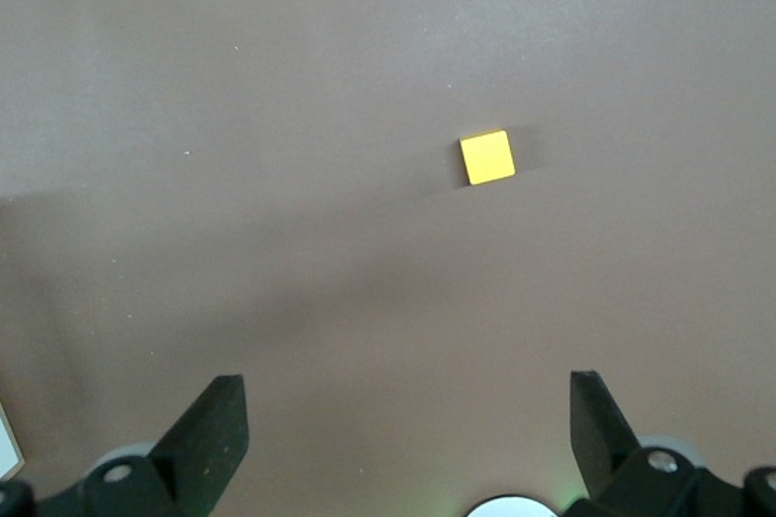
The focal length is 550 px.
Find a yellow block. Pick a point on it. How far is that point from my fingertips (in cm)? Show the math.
Where the fingertips would meet: at (408, 382), depth: about 16.4 cm
Yellow block: at (487, 151), depth: about 60.7 cm
Forward = object depth - fingertip depth = 60.7 - 16.4 = 44.3 cm
Right of the fingertips: about 5.8 cm
Down from the fingertips: about -9.3 cm
Straight-line distance = sqrt(forward^2 + right^2 + down^2) = sqrt(44.3^2 + 5.8^2 + (-9.3)^2) = 45.6 cm
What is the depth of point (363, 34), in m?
0.625
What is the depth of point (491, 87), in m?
0.636
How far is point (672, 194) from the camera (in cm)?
65.7
